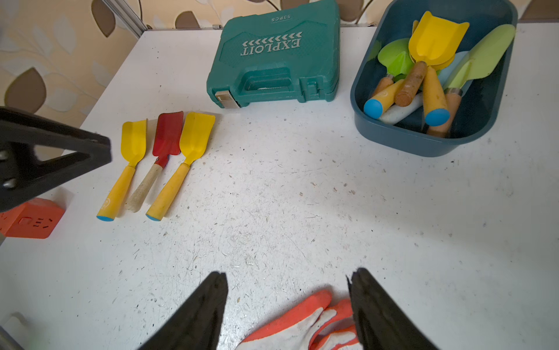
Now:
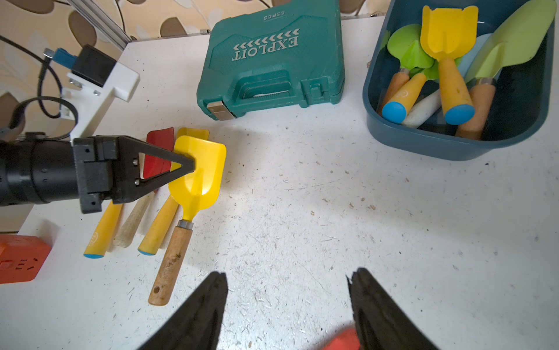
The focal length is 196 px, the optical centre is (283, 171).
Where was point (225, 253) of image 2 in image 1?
[222, 223]
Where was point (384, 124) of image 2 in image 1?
[367, 121]
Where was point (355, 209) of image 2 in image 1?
[338, 193]
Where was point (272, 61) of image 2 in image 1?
[276, 59]
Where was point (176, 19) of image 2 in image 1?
[191, 13]
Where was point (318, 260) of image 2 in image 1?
[302, 233]
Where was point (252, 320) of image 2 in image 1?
[242, 280]
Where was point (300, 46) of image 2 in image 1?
[302, 48]
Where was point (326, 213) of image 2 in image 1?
[312, 195]
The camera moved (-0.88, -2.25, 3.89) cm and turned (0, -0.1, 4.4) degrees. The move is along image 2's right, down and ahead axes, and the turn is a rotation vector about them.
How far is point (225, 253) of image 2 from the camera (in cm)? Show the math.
Match in image 1: (222, 223)
Lens distortion: small, but non-square pixels can throw off triangulation
Depth ≈ 28.4 cm
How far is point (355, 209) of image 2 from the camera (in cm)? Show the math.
Match in image 1: (338, 193)
Lens distortion: small
Corrected for the turn = (338, 193) rotated by (0, 0.1, -4.4) degrees = (340, 189)
Parallax in y = 189 - 209 = -20 px
Pixels from centre = 189 - 171 = 18 px
Depth = (focal length × move down - pixels from centre × move ahead) / parallax = (196 × (-2.25) - 18 × 3.89) / (-20) = (-441 - 70.02) / (-20) = -511.02 / (-20) = 25.6 cm
